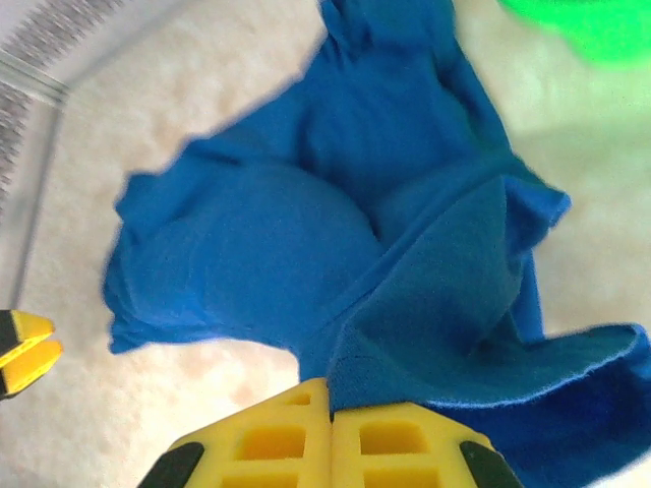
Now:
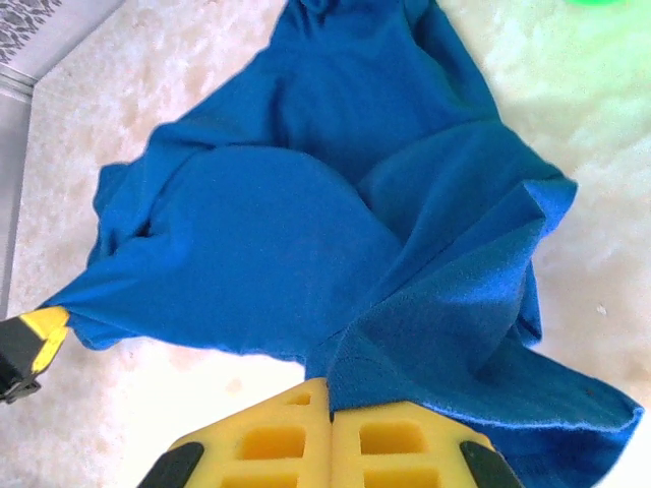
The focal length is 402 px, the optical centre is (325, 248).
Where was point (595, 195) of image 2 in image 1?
[602, 234]
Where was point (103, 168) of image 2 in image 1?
[129, 176]
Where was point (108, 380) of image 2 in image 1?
[116, 381]
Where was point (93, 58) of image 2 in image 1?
[126, 71]
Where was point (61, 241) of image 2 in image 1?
[79, 242]
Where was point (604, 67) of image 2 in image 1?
[613, 119]
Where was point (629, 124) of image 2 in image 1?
[634, 172]
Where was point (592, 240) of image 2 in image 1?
[597, 275]
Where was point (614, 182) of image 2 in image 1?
[619, 223]
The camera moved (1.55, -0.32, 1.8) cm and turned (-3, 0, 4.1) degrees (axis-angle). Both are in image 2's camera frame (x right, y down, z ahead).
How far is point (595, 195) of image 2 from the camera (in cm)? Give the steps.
Same point in image 1: (602, 234)
Lens distortion: small
Corrected for the turn = (602, 234) rotated by (3, 0, -4.1) degrees = (601, 193)
Disparity in x = 601 − 595 = 6 px, too small to triangulate
Estimated depth ≈ 21.4 cm
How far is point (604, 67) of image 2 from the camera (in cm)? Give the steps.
Same point in image 1: (613, 119)
Lens distortion: small
Corrected for the turn = (613, 119) rotated by (3, 0, -4.1) degrees = (608, 75)
Disparity in y = 75 − 67 = 8 px, too small to triangulate
Estimated depth ≈ 22.1 cm
